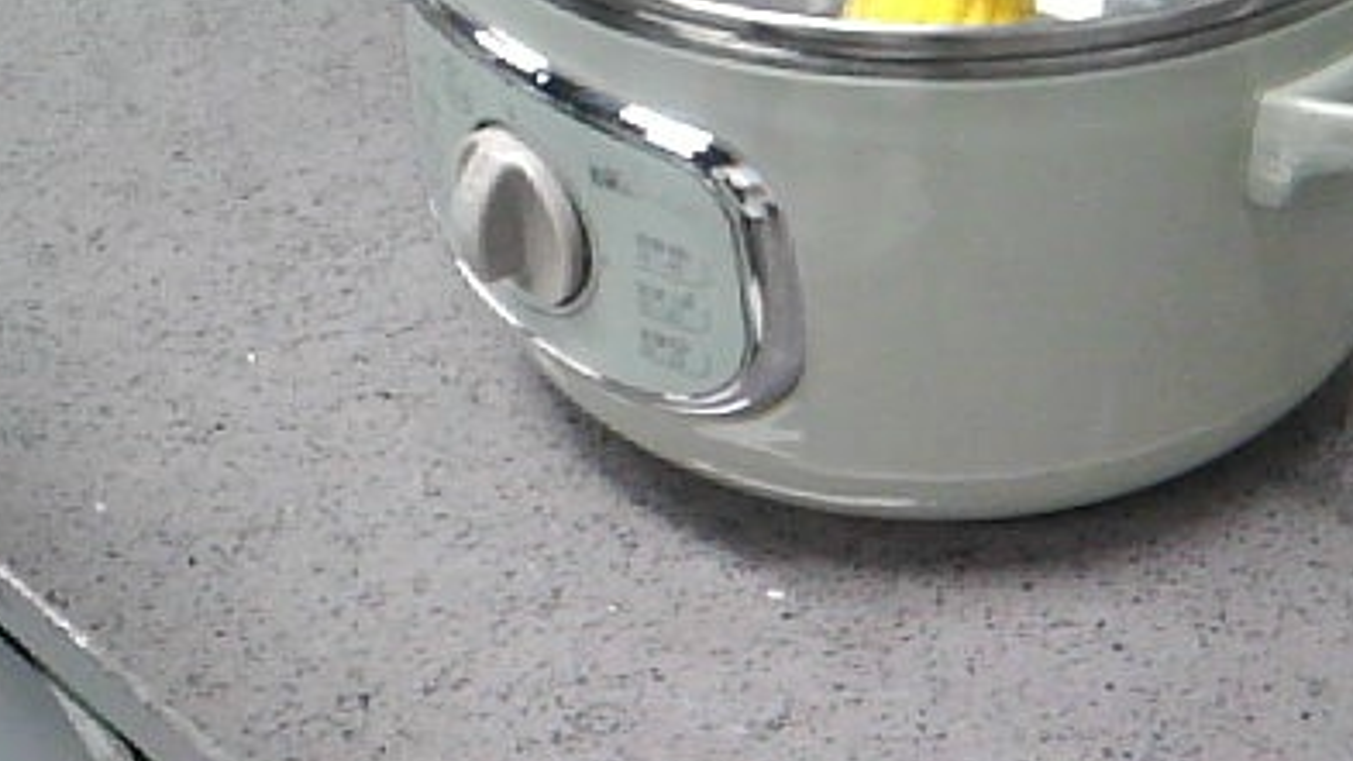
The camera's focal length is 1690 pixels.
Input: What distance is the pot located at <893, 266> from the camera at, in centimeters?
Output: Roughly 33.1 cm
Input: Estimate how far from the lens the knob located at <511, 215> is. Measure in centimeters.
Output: Roughly 35.3 cm
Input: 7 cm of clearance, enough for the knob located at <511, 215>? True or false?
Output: True
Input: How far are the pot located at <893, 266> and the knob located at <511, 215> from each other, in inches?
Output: Roughly 3.3 in
